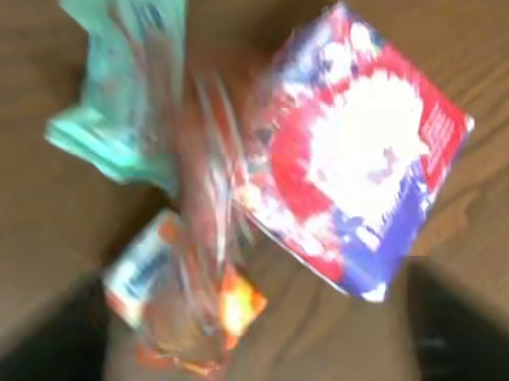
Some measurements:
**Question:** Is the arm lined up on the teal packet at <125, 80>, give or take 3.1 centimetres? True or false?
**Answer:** False

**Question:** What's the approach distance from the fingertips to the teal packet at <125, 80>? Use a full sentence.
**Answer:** The forward distance from the fingertips along the approach axis to the teal packet at <125, 80> is 14.5 centimetres.

